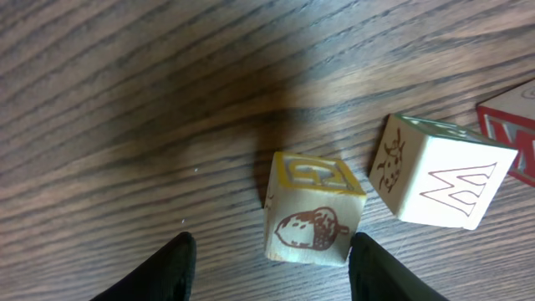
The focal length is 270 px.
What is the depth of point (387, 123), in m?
0.11
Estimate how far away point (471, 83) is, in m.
0.10
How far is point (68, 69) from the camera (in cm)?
10.0
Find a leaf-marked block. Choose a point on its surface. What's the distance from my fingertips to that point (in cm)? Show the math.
Where the fingertips would meet: pixel (265, 247), depth ~ 9.5 cm
Leaf-marked block: pixel (316, 196), depth ~ 8.6 cm
Ahead = object depth - fingertip depth = 8.6 - 9.5 = -0.9 cm
Right of the fingertips ~ 1.6 cm
Down from the fingertips ~ -1.9 cm
Straight-line distance = sqrt(ahead**2 + right**2 + down**2) = sqrt((-0.9)**2 + 1.6**2 + (-1.9)**2) = 2.6 cm
